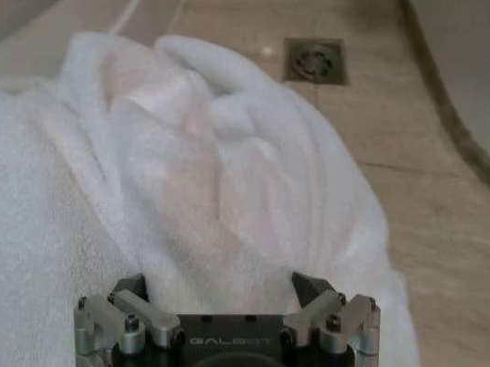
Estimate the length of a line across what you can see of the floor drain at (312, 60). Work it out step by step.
Physical span ≈ 9.3 cm
Edge pixels: (286, 60), (343, 62)
Apparent span = √((343 - 286)² + (62 - 60)²) = 57 px
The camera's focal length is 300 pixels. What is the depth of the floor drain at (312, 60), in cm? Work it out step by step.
Depth = focal length · physical span / apparent span = 300 · 9.3 / 57 = 48.9 cm
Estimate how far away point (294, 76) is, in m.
0.488
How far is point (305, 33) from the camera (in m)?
0.534
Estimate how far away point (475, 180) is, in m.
0.368
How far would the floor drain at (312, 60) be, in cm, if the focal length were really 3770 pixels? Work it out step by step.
Depth = focal length · physical span / apparent span = 3770 · 9.3 / 57 = 615.1 cm
